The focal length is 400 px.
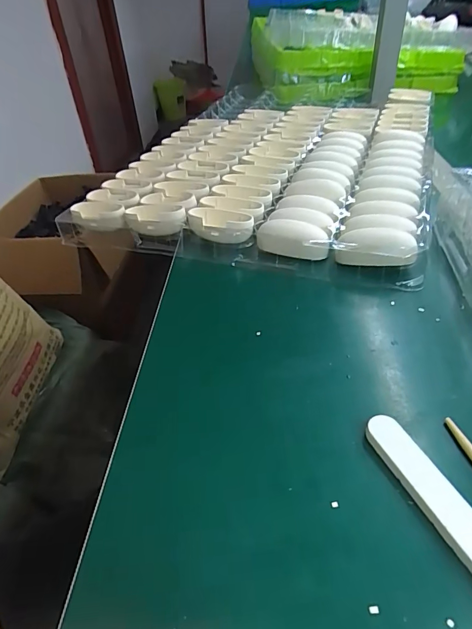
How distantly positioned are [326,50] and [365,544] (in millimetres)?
920

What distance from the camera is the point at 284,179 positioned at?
0.468m

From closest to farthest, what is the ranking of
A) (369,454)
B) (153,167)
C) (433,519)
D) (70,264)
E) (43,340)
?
(433,519) → (369,454) → (153,167) → (43,340) → (70,264)

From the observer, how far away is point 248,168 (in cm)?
49.1

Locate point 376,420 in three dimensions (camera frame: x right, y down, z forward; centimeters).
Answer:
(8.3, 6.3, 23.5)

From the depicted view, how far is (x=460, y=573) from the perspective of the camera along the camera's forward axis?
0.180m

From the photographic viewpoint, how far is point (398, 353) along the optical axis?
0.932 feet

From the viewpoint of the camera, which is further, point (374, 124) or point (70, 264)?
point (70, 264)

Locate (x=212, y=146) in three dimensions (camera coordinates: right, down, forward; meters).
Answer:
(-0.033, -0.243, 0.574)

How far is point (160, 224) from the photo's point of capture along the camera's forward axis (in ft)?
1.364

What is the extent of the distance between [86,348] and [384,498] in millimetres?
1054

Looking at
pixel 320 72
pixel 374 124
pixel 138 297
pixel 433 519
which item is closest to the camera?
pixel 433 519

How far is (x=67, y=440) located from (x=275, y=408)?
2.705 feet

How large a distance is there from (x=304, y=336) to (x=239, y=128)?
17.38 inches

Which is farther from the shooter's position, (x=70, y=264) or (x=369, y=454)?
(x=70, y=264)

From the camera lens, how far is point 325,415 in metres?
0.250

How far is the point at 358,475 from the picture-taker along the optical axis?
0.721ft

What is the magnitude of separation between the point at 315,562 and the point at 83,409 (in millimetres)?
930

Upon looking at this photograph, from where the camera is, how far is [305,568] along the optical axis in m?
0.186

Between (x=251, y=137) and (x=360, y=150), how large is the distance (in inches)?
6.30

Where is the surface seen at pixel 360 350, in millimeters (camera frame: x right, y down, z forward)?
(90, 26, 288)

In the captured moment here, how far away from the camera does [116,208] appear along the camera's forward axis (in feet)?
1.449

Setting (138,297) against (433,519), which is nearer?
(433,519)
